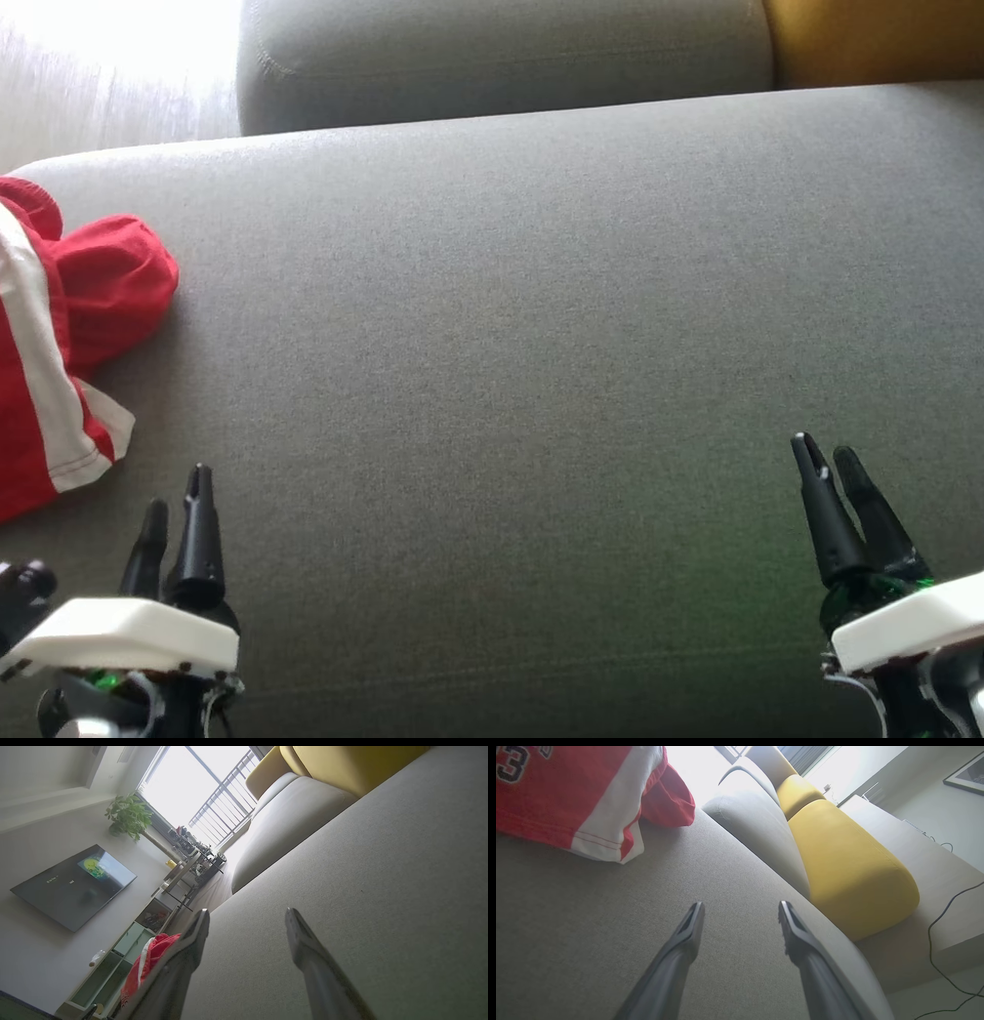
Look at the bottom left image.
Find the true width of the wall screen at (73,884).
About 2.6 ft.
For this image, determine the depth of the wall screen at (73,884).
It's roughly 7.4 ft from the lens.
